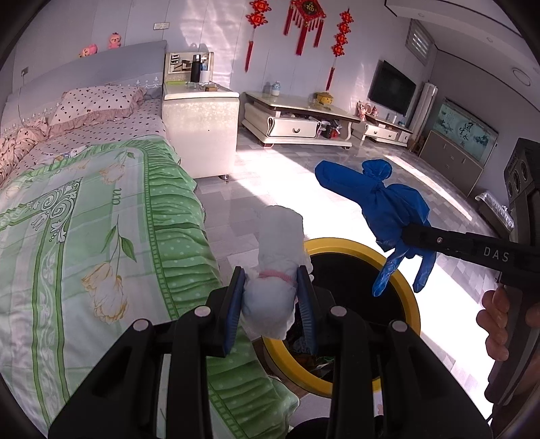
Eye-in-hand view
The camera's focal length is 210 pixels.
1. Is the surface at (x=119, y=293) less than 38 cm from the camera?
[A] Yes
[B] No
A
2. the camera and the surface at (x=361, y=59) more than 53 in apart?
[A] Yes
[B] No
A
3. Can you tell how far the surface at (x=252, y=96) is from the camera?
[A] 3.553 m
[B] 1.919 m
B
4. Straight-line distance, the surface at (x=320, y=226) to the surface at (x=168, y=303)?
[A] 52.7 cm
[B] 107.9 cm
B
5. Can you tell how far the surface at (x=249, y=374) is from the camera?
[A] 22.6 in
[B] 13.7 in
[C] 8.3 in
C
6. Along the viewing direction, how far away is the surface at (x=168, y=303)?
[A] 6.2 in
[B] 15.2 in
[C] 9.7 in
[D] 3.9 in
C
